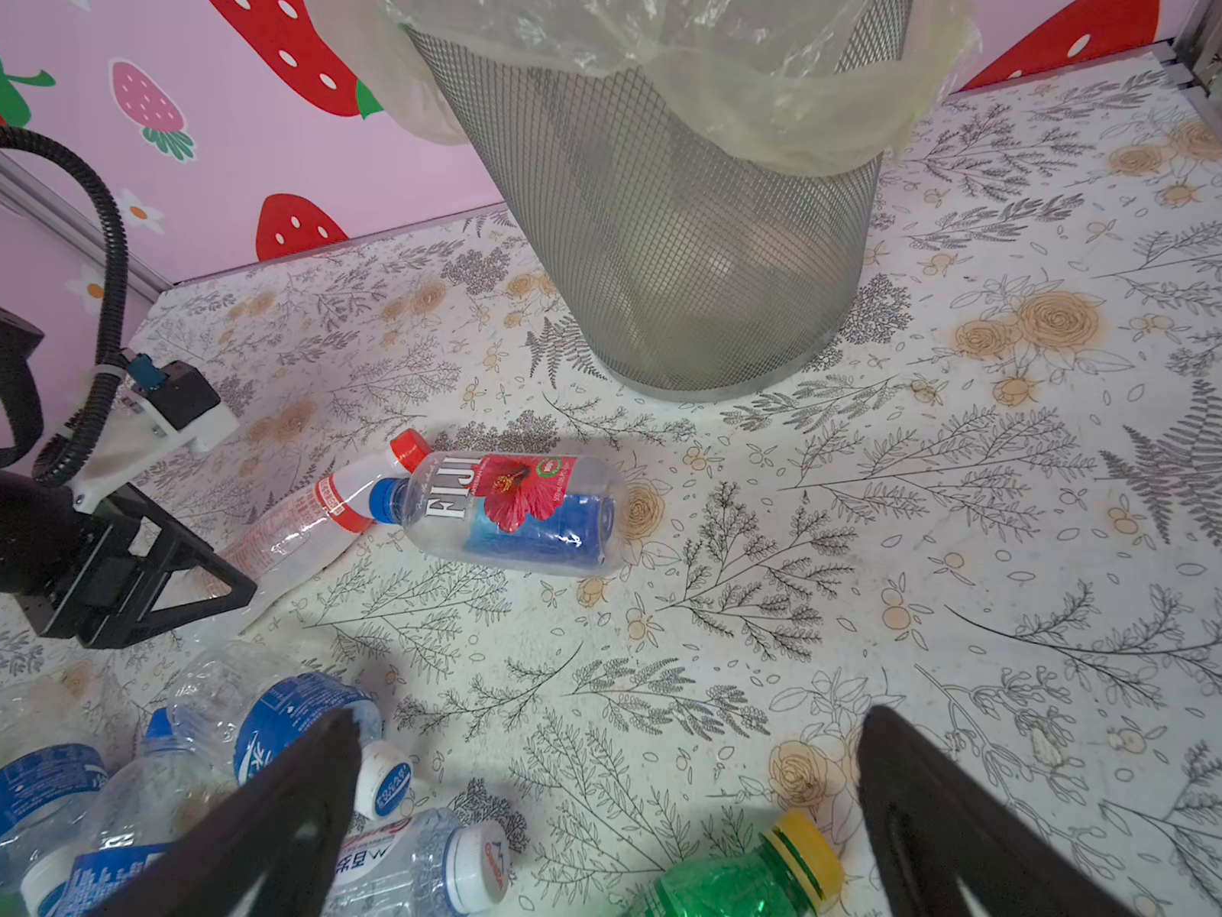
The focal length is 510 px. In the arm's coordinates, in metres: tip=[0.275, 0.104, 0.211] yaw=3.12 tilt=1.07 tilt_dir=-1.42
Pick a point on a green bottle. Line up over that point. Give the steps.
Green bottle: pixel (787, 876)
Going straight down, the gripper lands at: (731, 790)
Gap right in the image ≈ 0.022 m
Gap up in the image ≈ -0.030 m
Image right, in the arm's axes = (cos(yaw), sin(yaw)) = (cos(3.12), sin(3.12)) = (-1.000, 0.022)
Image up, in the arm's axes = (-sin(yaw), cos(yaw)) = (-0.022, -1.000)
Move = gap right · image right + gap up · image up = 0.022 · (-1.000, 0.022) + (-0.030) · (-0.022, -1.000) = (-0.021, 0.030) m
New position = tip + move = (0.275, 0.104) + (-0.021, 0.030) = (0.254, 0.134) m
Distance to move = √((-0.021)² + 0.030²) = 0.037 m
Already lined up (within 0.02 m)? 0.037 ≥ 0.02, so no
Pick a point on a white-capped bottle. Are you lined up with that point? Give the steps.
White-capped bottle: pixel (243, 704)
Going straight down, the gripper lands at: (731, 790)
Gap right in the image ≈ -0.276 m
Gap up in the image ≈ 0.037 m
Image right, in the arm's axes = (cos(yaw), sin(yaw)) = (cos(3.12), sin(3.12)) = (-1.000, 0.022)
Image up, in the arm's axes = (-sin(yaw), cos(yaw)) = (-0.022, -1.000)
Move = gap right · image right + gap up · image up = -0.276 · (-1.000, 0.022) + 0.037 · (-0.022, -1.000) = (0.275, -0.043) m
New position = tip + move = (0.275, 0.104) + (0.275, -0.043) = (0.550, 0.061) m
Distance to move = √(0.275² + (-0.043)²) = 0.278 m
Lined up (within 0.02 m)? 0.278 ≥ 0.02, so no
